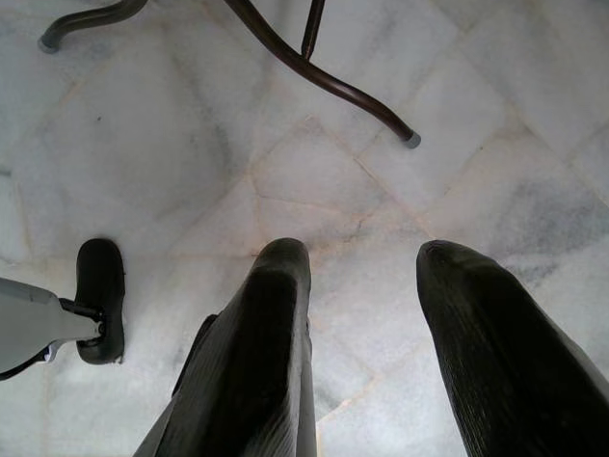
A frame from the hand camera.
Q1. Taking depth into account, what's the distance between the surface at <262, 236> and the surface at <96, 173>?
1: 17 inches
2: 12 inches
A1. 2

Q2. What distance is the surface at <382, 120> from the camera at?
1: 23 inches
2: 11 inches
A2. 1

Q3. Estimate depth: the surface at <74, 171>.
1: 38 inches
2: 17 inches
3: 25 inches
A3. 3

